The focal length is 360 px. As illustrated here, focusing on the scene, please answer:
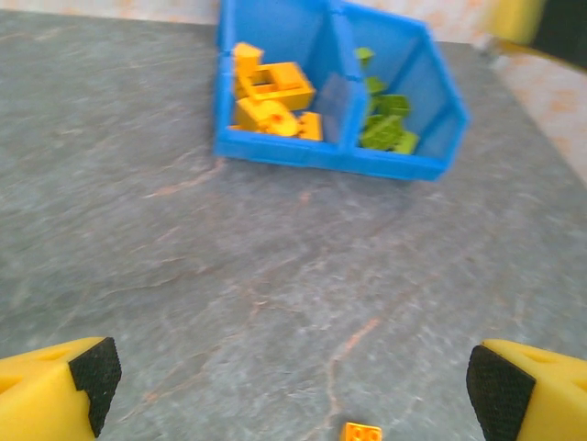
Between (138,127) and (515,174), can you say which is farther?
(515,174)

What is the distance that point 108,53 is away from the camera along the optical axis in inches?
19.02

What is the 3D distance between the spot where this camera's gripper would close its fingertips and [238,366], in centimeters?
26.3

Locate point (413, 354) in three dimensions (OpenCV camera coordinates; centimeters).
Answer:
(13.4, 14.3, 38.8)

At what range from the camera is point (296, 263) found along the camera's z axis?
40.4 centimetres

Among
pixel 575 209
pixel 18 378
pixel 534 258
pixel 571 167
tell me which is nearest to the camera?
pixel 18 378

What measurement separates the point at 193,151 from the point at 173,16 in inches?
10.40

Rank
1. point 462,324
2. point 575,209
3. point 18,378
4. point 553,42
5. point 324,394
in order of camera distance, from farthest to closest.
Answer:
point 575,209
point 462,324
point 324,394
point 553,42
point 18,378

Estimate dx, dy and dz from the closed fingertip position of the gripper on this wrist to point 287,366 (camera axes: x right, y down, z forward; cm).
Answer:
(-0.3, 10.4, 25.2)

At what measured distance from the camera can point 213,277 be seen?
14.53 inches

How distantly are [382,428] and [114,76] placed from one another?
513 millimetres

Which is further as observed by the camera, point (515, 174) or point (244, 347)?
point (515, 174)

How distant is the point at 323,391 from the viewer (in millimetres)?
343

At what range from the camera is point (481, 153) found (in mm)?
609

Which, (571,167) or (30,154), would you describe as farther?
(571,167)

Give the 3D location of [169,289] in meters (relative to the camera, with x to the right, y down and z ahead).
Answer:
(-0.117, 0.067, 0.350)

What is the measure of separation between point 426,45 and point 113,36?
0.45 meters

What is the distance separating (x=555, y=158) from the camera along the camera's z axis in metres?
0.67

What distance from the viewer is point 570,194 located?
0.62m

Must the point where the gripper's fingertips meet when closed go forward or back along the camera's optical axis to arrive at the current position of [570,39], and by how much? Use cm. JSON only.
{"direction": "forward", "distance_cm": 7.0}

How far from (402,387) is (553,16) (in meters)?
0.33

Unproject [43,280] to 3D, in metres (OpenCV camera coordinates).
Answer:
(-0.221, 0.053, 0.322)

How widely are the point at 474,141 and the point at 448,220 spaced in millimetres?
204

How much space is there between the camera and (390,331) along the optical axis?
1.294 ft

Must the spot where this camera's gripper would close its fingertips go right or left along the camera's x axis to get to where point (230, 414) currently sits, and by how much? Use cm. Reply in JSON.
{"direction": "left", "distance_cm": 5.2}

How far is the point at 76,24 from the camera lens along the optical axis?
1.623 ft
